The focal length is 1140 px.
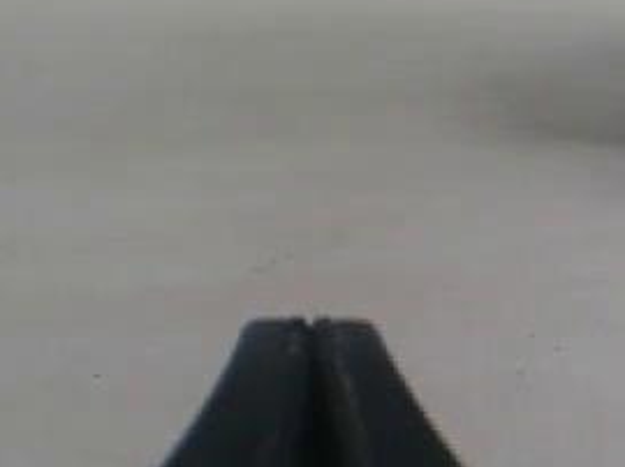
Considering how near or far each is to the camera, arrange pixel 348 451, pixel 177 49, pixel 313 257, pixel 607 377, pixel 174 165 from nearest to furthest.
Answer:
pixel 348 451 → pixel 607 377 → pixel 313 257 → pixel 174 165 → pixel 177 49

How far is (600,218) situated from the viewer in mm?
402

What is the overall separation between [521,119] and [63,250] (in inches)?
7.21

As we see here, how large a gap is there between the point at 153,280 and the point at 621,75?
0.711 feet

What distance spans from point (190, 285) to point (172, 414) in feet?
0.172

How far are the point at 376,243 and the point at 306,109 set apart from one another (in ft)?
0.268

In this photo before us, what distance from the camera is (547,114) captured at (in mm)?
449

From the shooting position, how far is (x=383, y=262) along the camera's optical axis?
386 mm

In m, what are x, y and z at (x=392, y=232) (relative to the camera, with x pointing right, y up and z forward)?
(0.028, 0.001, 0.398)

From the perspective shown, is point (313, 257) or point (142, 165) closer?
point (313, 257)

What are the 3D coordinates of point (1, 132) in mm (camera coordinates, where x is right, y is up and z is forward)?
(-121, 39, 442)

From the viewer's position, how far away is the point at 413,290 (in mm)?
377

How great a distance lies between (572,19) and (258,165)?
17.1 centimetres

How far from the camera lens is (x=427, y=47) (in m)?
0.484

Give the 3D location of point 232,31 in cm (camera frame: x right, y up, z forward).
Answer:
(-3.5, 8.9, 49.4)

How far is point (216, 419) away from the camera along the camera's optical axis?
9.5cm

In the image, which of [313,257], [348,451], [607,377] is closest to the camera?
[348,451]

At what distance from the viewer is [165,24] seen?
50.0 cm

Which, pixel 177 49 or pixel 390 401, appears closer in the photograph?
pixel 390 401

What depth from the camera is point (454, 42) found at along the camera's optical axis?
48.7cm

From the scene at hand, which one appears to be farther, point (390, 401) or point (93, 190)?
point (93, 190)

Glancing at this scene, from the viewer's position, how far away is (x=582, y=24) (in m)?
0.498

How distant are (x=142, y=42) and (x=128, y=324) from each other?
166 millimetres
